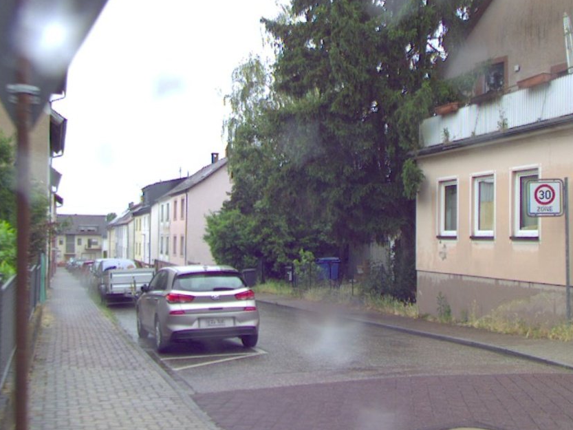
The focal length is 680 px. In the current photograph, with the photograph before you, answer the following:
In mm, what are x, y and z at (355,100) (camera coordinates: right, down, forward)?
(1880, -3035, 18989)

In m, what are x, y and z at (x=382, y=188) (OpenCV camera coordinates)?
(2.77, -0.75, 20.11)

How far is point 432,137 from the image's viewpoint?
18.2 metres

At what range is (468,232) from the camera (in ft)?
54.0

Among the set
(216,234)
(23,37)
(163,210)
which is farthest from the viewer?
(163,210)

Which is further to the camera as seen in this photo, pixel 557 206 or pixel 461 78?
pixel 461 78

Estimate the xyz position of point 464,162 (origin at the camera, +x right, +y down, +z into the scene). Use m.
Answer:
(4.27, -1.20, 16.70)

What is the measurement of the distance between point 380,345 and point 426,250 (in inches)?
252

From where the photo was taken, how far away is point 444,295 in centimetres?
1732

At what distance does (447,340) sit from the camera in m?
13.4

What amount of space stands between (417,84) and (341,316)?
22.6ft

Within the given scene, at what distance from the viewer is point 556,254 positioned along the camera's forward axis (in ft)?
45.0

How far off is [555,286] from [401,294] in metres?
7.56

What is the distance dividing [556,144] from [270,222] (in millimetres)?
21723

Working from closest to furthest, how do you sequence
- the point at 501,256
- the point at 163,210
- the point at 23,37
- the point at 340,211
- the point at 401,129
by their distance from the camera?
the point at 23,37
the point at 501,256
the point at 401,129
the point at 340,211
the point at 163,210

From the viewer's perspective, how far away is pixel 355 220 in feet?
66.9

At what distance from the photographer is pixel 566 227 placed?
44.3ft

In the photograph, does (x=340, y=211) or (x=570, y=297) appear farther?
(x=340, y=211)

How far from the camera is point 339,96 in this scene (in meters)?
18.9

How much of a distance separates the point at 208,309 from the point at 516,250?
7.13 metres

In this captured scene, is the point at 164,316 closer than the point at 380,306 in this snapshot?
Yes

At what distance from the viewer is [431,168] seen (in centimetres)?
1807

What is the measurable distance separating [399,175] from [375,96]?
2397 millimetres
